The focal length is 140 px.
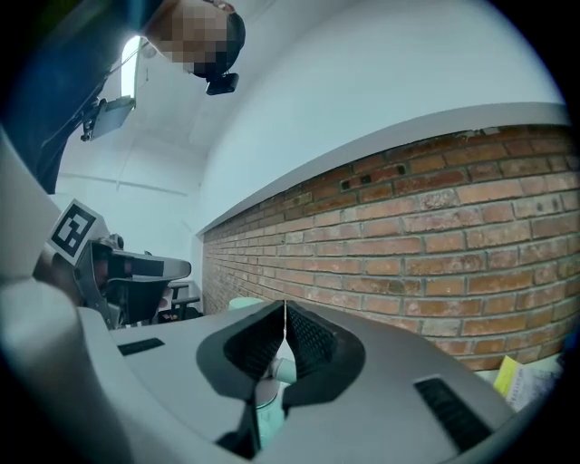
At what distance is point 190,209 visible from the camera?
204.8cm

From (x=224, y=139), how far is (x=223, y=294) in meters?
1.78

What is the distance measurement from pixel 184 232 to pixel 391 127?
258.6 cm

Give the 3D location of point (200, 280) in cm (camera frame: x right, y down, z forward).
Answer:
(-140.3, 73.7, 197.0)

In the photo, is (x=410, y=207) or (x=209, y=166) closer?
(x=410, y=207)

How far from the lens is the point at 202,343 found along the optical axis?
0.143 feet

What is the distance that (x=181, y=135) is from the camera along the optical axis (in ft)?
5.61

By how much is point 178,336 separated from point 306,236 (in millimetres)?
542

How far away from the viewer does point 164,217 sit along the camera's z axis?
1.73 metres

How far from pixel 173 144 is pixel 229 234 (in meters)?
2.37

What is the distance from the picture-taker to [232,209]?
0.89 m

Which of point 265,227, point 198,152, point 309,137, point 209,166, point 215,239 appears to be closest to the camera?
point 309,137

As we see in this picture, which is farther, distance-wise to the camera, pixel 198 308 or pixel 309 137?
pixel 198 308

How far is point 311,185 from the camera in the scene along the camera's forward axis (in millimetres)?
575

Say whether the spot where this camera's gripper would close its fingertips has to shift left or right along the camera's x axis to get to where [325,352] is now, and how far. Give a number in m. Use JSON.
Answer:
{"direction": "right", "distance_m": 0.027}

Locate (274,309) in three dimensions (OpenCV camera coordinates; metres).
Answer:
(-0.009, 0.054, 0.092)

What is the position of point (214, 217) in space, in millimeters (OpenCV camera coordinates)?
(-648, -158, 1141)

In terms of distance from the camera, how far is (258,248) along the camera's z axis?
82.0 cm

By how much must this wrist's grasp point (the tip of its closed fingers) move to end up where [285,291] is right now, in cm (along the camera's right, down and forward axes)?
(0.4, 21.1, 51.3)

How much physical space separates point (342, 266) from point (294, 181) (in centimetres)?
38.2

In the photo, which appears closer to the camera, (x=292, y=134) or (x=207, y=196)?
(x=292, y=134)

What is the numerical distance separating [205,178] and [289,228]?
199.2 centimetres

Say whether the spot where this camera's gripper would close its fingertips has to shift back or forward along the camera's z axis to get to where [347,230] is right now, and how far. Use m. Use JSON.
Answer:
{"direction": "forward", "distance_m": 0.336}

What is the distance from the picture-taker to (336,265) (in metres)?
0.46

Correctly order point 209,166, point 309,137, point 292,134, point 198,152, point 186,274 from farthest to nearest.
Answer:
point 198,152 → point 209,166 → point 292,134 → point 309,137 → point 186,274

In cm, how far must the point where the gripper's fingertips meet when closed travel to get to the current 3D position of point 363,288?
38.7

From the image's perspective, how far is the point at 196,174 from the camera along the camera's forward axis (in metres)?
2.14
